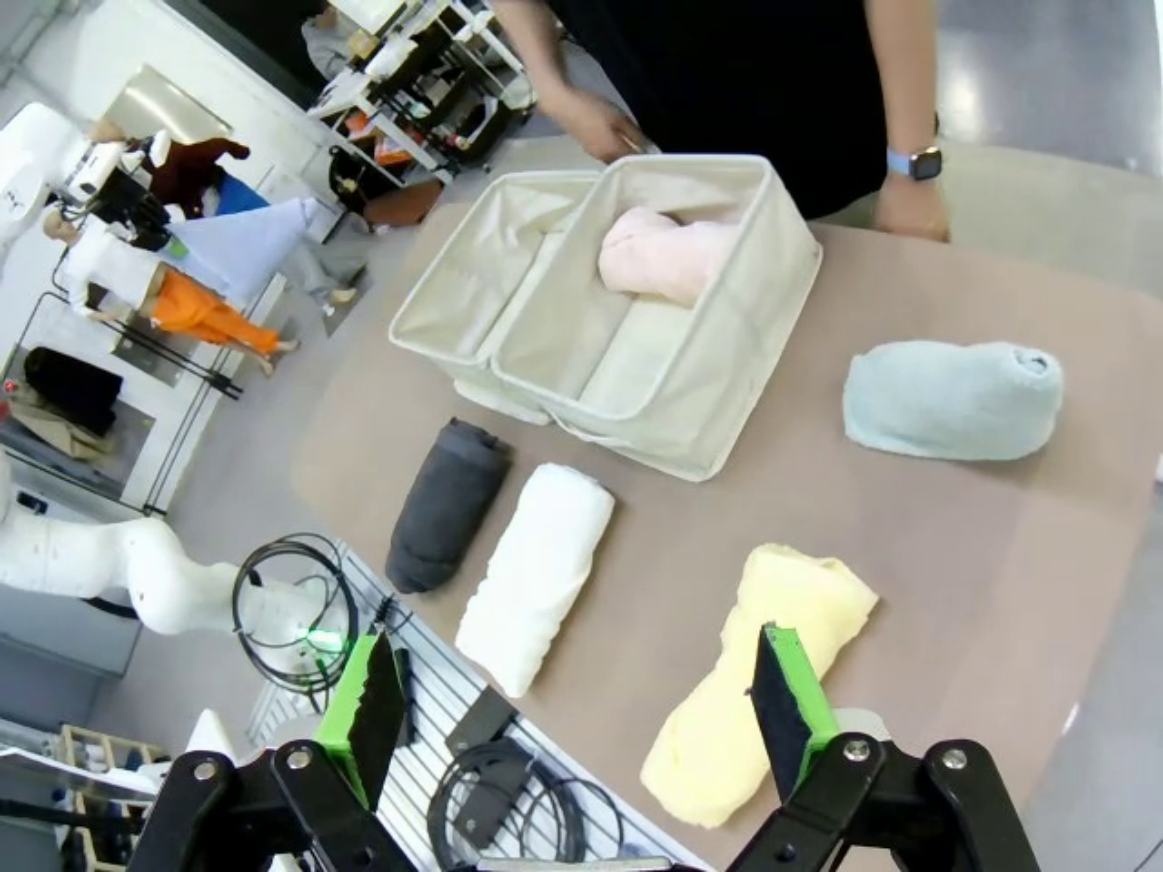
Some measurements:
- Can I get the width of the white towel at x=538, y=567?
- About 3.6in
